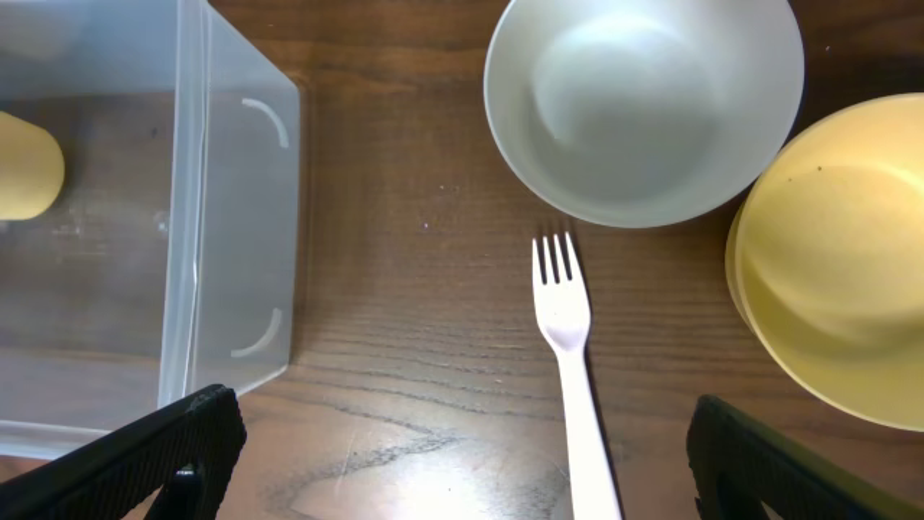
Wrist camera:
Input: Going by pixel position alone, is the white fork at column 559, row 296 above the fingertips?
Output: Yep.
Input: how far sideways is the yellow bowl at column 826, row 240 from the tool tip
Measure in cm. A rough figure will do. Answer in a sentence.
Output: Centering the tool tip on the yellow bowl at column 826, row 240 calls for a sideways translation of 17 centimetres to the right.
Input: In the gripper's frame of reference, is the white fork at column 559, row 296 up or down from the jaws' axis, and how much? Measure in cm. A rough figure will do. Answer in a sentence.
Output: The up/down offset of the white fork at column 559, row 296 from the tool axis, in the end effector's frame, is 4 centimetres down.
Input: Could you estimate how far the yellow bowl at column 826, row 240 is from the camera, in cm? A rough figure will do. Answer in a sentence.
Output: Relative to the camera, the yellow bowl at column 826, row 240 sits at a depth of 21 centimetres.
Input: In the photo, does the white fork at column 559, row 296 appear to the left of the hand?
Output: Nope
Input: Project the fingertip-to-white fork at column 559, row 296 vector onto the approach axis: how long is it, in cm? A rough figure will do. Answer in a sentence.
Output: In the gripper's forward direction, the gap from the tips to the white fork at column 559, row 296 measures 13 centimetres.
